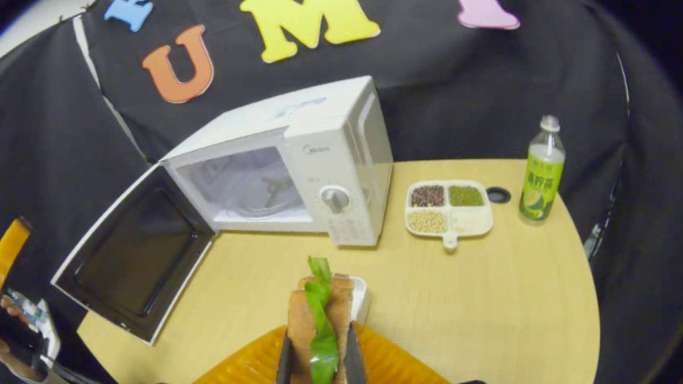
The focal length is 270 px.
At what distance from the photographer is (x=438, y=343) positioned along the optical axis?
263 mm

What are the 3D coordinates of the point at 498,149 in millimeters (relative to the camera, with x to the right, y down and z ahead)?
(444, -147, 639)

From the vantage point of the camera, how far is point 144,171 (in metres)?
0.89

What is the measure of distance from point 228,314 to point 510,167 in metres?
0.68

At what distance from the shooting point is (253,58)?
0.61m

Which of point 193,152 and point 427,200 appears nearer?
point 193,152

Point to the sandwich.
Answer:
(319, 337)

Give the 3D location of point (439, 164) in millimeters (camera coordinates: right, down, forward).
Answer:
(237, -79, 603)

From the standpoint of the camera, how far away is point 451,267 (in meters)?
0.36

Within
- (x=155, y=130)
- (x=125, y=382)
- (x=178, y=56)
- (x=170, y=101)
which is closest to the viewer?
(x=125, y=382)

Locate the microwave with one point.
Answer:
[291,165]

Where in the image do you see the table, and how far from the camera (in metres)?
(488,292), 0.305 metres

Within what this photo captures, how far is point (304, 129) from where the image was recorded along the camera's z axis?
0.32 meters

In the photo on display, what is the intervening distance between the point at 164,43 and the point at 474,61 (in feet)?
2.91

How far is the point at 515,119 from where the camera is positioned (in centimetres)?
56.6

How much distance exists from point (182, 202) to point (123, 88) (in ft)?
2.28

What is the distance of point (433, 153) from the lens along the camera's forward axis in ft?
2.31

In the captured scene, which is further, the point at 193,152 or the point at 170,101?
the point at 170,101

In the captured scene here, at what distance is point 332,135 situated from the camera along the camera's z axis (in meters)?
0.31

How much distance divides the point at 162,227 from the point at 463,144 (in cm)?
76.7
